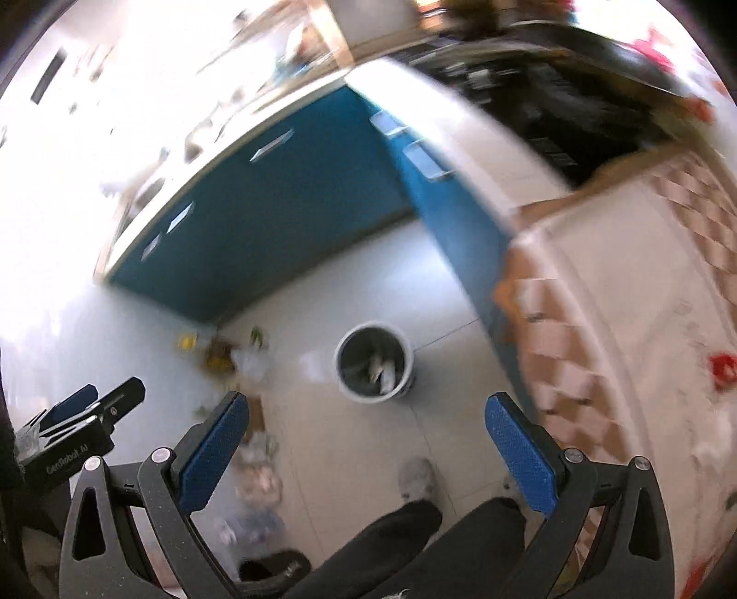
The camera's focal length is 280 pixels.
- pixel (304, 504) or pixel (596, 313) farther away: Pixel (304, 504).
- farther from viewpoint pixel (184, 184) vs pixel (550, 164): Pixel (184, 184).
- direct distance pixel (596, 313)–pixel (304, 504): 1.231 metres.
- pixel (375, 326) to pixel (328, 133) straight line: 0.623 metres.
- depth to pixel (328, 133): 0.764 metres.
- distance pixel (550, 164) to pixel (184, 184): 0.981 metres.
